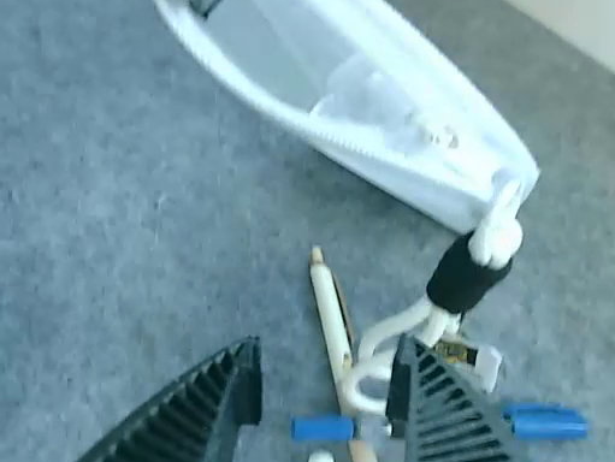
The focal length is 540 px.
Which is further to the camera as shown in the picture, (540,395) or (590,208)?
(590,208)

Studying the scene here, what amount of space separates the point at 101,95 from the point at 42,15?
108 millimetres

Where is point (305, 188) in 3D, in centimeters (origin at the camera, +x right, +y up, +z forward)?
(-0.2, 2.7, 34.1)

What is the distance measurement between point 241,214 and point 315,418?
129 mm

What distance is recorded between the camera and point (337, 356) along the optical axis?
0.860ft

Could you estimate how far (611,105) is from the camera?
1.420ft

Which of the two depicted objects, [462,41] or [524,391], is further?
[462,41]

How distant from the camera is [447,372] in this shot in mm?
108

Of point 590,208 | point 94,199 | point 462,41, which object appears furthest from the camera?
point 462,41

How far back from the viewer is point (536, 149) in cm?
38.9

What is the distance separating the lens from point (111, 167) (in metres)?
0.333

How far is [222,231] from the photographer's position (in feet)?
1.024

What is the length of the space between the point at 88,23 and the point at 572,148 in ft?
1.221

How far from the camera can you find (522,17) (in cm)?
50.3

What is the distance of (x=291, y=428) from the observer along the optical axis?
9.54 inches

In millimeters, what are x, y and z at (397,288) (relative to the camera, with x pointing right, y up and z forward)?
(50, -32, 301)

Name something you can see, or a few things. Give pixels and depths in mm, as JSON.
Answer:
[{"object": "blue-capped pen", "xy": [542, 419], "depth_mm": 254}, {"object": "slim cream pen", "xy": [327, 308], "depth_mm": 279}]

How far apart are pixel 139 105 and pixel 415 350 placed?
0.308 metres
